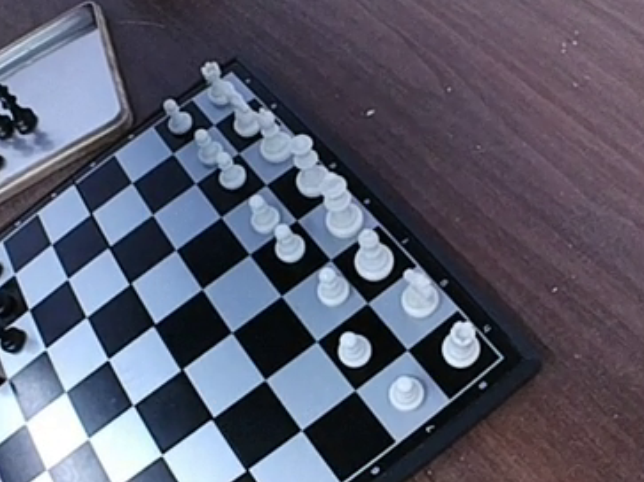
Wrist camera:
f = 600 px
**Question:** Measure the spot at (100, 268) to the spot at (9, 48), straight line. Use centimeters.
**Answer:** I get 27.8 cm.

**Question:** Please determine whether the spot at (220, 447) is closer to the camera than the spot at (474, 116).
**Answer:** Yep

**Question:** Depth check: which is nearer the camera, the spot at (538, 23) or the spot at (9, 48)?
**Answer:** Closer: the spot at (538, 23)

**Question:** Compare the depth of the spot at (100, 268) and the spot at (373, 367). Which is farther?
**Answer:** The spot at (100, 268).

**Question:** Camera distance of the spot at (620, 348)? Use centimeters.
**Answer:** Estimated at 27.8 cm.

